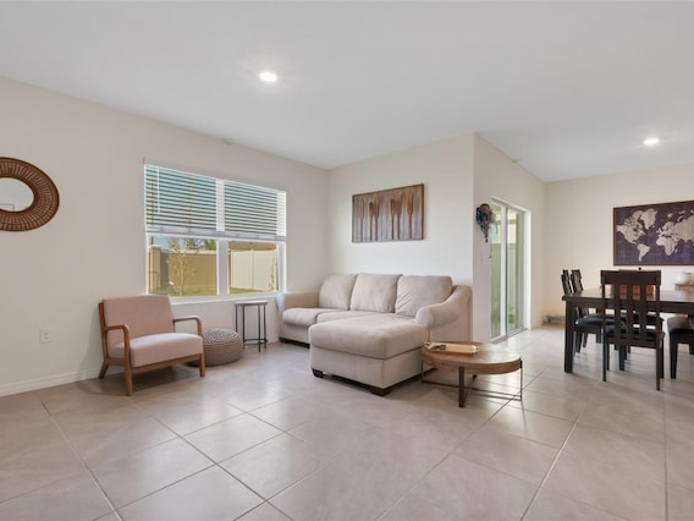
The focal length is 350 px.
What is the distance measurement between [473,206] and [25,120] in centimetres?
440

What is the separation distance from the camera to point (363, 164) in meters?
5.27

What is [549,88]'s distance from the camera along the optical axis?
3018 millimetres

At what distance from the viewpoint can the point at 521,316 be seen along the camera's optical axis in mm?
5744

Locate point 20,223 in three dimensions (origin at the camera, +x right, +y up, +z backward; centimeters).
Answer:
(-280, 32, -315)

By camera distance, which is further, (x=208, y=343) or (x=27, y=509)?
(x=208, y=343)

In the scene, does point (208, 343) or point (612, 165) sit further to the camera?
point (612, 165)

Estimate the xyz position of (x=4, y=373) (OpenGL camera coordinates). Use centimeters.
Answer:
(-286, -95, -308)

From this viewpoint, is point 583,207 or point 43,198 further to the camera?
point 583,207

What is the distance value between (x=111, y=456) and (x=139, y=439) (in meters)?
0.20

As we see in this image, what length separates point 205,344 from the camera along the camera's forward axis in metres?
3.82

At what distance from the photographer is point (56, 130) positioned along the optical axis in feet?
10.9

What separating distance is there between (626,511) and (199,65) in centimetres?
377

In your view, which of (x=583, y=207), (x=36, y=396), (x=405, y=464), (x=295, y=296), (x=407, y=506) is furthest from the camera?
(x=583, y=207)

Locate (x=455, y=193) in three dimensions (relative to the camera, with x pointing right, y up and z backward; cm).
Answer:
(132, 81, -419)

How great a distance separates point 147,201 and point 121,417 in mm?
2292

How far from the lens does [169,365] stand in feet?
10.7

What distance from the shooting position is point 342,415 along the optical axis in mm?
2549

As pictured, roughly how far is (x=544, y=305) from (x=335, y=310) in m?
4.13

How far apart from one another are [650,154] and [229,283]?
6070 millimetres

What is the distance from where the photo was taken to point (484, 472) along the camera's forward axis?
1.79 m

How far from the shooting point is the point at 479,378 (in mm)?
3284

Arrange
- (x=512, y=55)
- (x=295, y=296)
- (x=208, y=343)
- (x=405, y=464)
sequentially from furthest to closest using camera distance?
1. (x=295, y=296)
2. (x=208, y=343)
3. (x=512, y=55)
4. (x=405, y=464)
